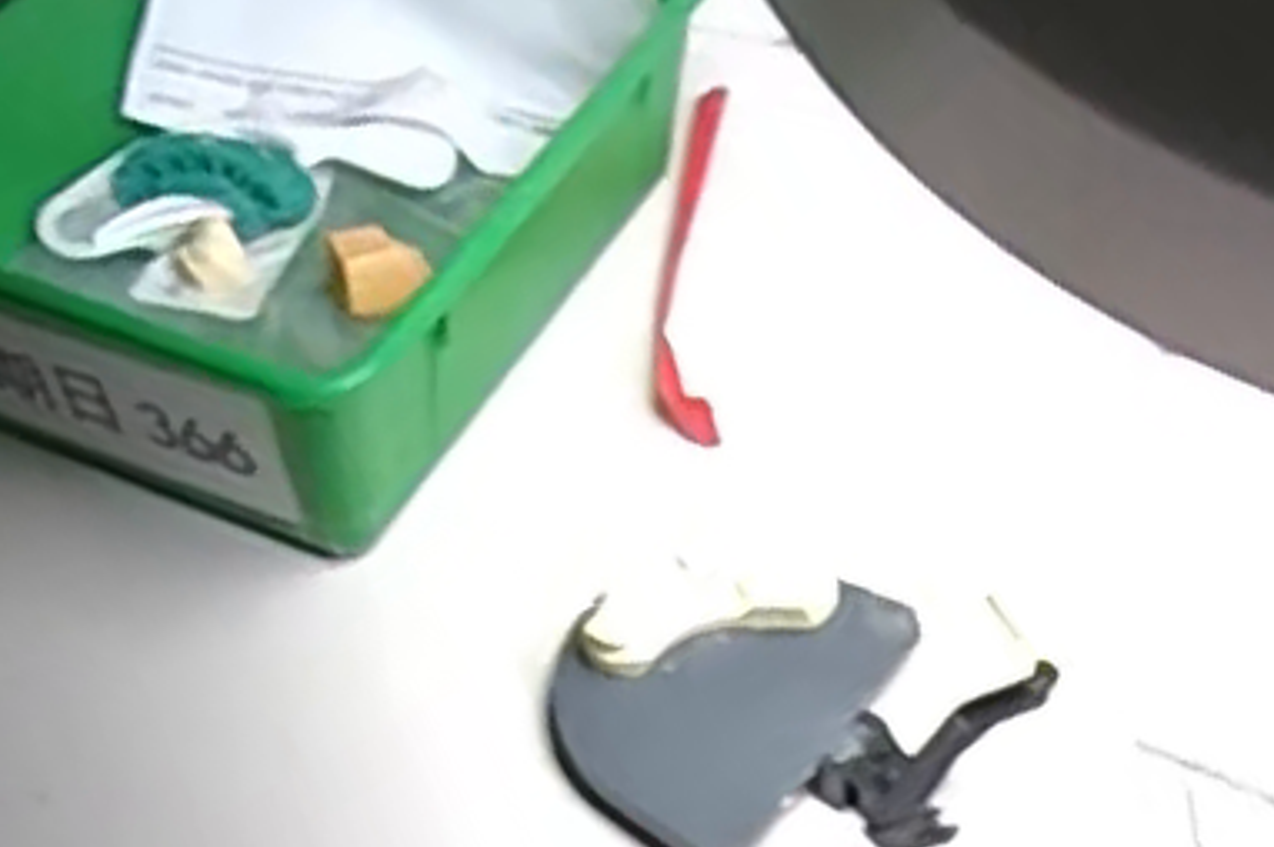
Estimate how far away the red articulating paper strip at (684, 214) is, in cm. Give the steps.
Endpoints: (695, 98), (688, 444)
Actual size ≈ 8.4 cm
Apparent size = √((695 − 688)² + (444 − 98)²) = 346 px
Focal length ≈ 1950 px
Distance = focal length × actual size ÷ apparent size = 1950 × 8.4 ÷ 346 = 47.3 cm
